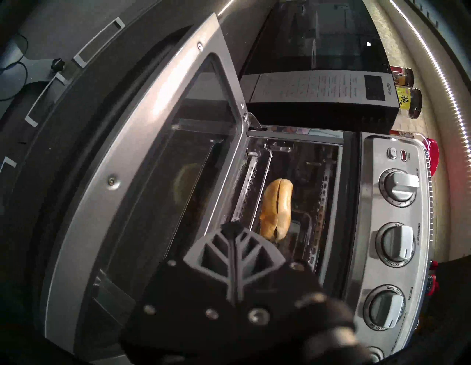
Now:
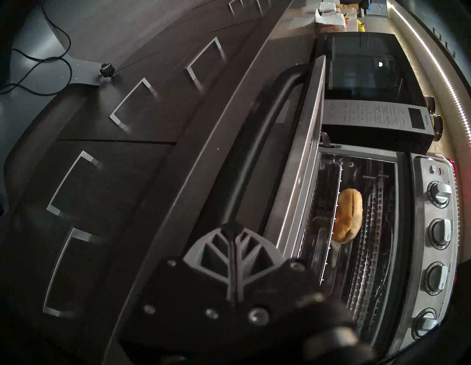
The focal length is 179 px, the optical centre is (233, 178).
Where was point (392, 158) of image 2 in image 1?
[336, 140]
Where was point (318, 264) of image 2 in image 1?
hidden
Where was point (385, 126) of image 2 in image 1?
[329, 99]
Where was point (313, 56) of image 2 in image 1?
[263, 27]
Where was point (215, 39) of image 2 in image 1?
[116, 19]
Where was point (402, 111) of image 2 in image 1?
[356, 80]
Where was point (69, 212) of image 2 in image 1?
out of view
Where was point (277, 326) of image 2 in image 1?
on the gripper
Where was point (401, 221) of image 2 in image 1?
[339, 222]
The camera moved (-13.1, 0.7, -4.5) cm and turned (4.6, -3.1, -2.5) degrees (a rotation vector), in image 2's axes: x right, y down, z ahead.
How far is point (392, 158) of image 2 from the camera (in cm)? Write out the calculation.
Same point in image 1: (336, 140)
Lens distortion: too large to triangulate
Depth ≈ 30.0 cm
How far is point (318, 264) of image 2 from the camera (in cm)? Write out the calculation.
Same point in image 1: hidden, so can't triangulate
Depth ≈ 26.6 cm
